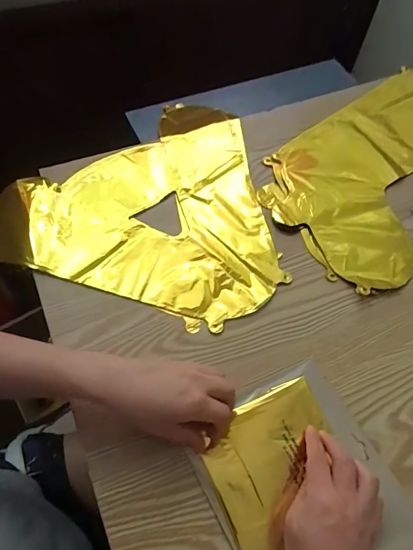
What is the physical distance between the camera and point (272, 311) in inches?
17.25

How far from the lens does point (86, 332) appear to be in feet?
1.34

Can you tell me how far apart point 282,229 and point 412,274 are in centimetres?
16.8

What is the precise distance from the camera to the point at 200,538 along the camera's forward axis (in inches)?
12.52

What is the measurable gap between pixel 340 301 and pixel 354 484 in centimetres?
20.5

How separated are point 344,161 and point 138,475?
19.29 inches

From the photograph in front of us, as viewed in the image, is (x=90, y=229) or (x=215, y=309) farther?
(x=90, y=229)

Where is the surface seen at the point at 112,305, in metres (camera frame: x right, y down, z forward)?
(-0.106, 0.036, 0.430)

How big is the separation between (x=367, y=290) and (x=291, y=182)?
0.18m

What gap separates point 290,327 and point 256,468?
0.16m

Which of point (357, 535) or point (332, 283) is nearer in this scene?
point (357, 535)

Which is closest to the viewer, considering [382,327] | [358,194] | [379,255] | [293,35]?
[382,327]

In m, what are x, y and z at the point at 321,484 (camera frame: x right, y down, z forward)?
(0.097, 0.179, 0.313)

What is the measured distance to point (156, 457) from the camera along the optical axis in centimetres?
34.6

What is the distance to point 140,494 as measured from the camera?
1.089ft

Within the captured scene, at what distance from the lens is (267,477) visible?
34.3 centimetres

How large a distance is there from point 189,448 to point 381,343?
0.790 feet

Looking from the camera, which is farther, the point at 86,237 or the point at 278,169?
the point at 278,169

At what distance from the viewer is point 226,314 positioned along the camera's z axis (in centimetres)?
42.9

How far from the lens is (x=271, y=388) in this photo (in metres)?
0.39

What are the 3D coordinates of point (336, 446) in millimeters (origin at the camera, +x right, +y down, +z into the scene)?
(119, 158, 341)

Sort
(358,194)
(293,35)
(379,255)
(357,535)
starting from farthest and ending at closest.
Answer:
(293,35) > (358,194) > (379,255) > (357,535)

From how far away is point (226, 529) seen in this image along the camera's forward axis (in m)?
0.32
